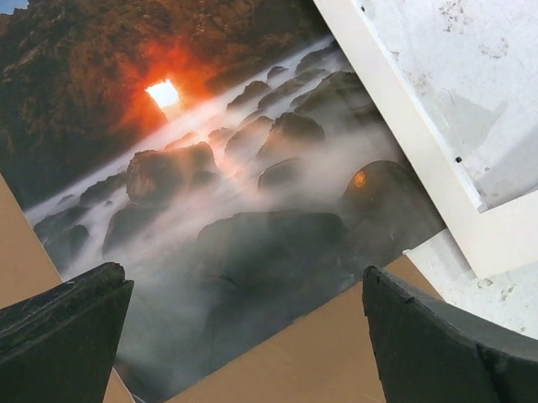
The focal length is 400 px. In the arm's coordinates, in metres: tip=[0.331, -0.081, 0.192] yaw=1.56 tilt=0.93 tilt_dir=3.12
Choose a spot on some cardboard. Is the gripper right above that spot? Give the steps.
Cardboard: pixel (295, 394)
Where the gripper would land: (247, 256)
Gap right in the picture: about 0.040 m
Gap up in the picture: about -0.113 m
Picture right, in the arm's axes = (cos(yaw), sin(yaw)) = (cos(1.56), sin(1.56)) = (0.011, 1.000)
Picture up, in the arm's axes = (-sin(yaw), cos(yaw)) = (-1.000, 0.011)
Move = gap right * picture right + gap up * picture up = 0.040 * (0.011, 1.000) + (-0.113) * (-1.000, 0.011) = (0.113, 0.039) m
Target = tip + move = (0.331, -0.081) + (0.113, 0.039) = (0.444, -0.042) m
Length of the move = sqrt(0.113^2 + 0.039^2) = 0.120 m
Lined up (within 0.02 m)? 0.120 >= 0.02, so no
